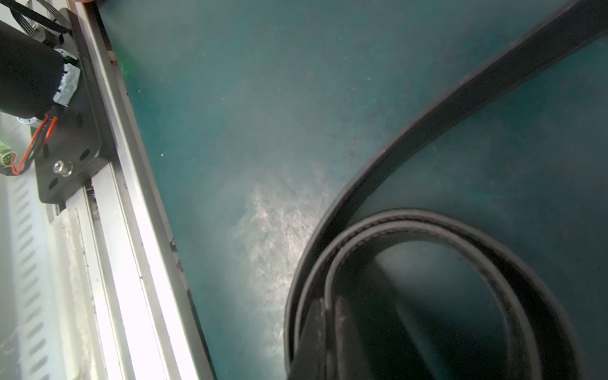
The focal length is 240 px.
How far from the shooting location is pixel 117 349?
0.544 ft

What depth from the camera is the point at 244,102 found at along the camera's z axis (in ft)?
0.562

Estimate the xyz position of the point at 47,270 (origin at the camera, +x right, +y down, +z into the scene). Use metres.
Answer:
(-0.193, 0.056, 0.201)

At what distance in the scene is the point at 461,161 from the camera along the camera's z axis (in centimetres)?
11.5

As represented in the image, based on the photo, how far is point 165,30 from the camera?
8.69 inches

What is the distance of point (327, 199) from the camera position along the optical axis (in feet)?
0.448

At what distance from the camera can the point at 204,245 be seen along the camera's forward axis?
0.162 meters

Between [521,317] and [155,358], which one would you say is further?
[155,358]

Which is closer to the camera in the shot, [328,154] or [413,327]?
[413,327]

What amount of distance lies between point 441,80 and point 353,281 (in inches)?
4.39

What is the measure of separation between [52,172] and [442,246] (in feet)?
0.954

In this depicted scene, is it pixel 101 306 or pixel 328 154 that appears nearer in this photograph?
pixel 328 154

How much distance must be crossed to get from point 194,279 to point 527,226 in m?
0.182

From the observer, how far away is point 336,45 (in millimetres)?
154

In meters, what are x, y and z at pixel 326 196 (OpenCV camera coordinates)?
(0.014, 0.003, 0.137)

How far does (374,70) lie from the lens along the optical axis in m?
0.140

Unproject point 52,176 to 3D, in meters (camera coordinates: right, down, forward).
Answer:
(-0.203, -0.011, 0.211)

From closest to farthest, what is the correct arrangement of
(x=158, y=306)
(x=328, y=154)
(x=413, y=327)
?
1. (x=413, y=327)
2. (x=328, y=154)
3. (x=158, y=306)

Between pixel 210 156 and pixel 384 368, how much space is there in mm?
155

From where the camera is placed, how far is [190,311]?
154mm

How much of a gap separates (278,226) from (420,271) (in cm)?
7.9

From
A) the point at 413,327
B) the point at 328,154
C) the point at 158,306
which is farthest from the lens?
the point at 158,306

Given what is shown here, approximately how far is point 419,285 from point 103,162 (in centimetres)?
23.7
